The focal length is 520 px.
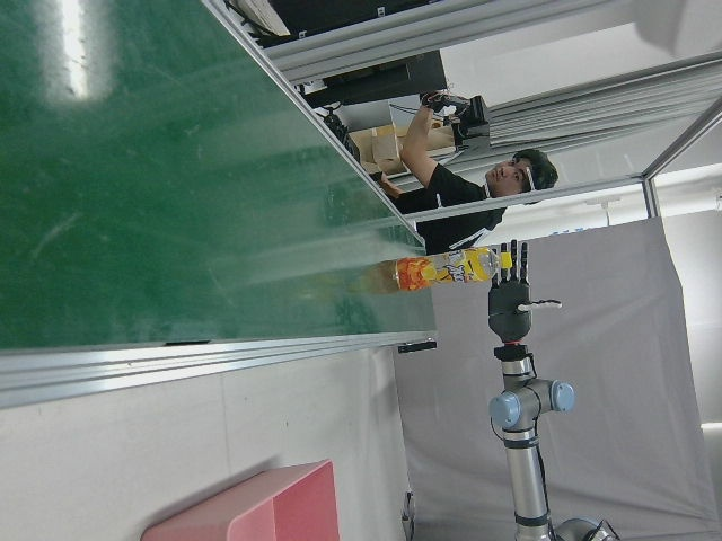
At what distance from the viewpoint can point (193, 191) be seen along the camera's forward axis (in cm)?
33.0

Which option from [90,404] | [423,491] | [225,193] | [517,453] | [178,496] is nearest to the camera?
[225,193]

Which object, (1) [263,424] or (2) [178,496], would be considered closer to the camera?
(2) [178,496]

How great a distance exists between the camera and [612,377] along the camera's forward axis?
164.5 centimetres

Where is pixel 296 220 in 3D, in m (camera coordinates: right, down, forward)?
(-0.066, -0.049, 0.514)

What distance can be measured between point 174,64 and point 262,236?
0.481 ft

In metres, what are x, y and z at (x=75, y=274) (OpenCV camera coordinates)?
(-0.125, 0.002, 0.225)

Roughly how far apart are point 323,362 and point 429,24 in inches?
27.95

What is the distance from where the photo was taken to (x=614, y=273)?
66.14 inches

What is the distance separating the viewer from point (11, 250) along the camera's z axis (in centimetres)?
19.6

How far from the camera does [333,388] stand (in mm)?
1157

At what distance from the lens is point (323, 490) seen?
78.4 cm

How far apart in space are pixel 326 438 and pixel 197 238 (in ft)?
2.72

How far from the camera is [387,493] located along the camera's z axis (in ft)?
4.83

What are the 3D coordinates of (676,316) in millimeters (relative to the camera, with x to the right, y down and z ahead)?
(978, 145, 1625)

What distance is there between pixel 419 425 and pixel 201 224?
1566 mm

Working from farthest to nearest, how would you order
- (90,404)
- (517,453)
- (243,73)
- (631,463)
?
(631,463) → (517,453) → (90,404) → (243,73)

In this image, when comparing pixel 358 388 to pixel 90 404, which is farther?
pixel 358 388

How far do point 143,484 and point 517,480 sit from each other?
3.137 feet

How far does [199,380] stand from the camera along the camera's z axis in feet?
2.20

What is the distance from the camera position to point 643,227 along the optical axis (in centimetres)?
167.4

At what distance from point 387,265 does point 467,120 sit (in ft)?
4.51

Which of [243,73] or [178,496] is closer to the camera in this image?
[243,73]
